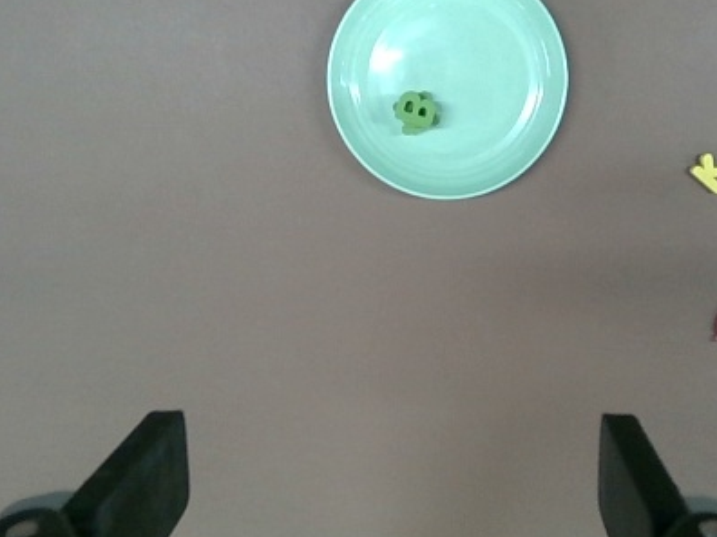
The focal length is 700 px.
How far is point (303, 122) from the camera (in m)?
0.61
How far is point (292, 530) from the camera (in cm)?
66.9
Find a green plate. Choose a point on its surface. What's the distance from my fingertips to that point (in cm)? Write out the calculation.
Where the fingertips would meet: pixel (392, 453), depth ≈ 16.4 cm
Green plate: pixel (449, 31), depth ≈ 59.7 cm
Ahead = object depth − fingertip depth = 59.7 − 16.4 = 43.3 cm
Right of the fingertips ≈ 2.2 cm
Down from the fingertips ≈ -19.6 cm
Straight-line distance = √(ahead² + right² + down²) = √(43.3² + 2.2² + (-19.6)²) = 47.6 cm
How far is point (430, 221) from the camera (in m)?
0.62
